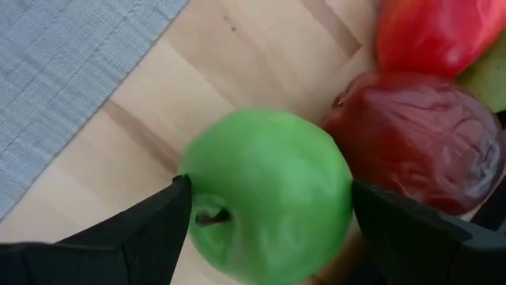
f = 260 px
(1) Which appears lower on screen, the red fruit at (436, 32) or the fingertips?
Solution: the fingertips
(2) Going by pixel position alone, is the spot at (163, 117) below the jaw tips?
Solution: no
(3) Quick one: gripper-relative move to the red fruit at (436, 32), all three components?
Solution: 9 centimetres right, 6 centimetres up, 6 centimetres forward
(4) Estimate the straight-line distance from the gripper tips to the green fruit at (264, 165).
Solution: 2 centimetres
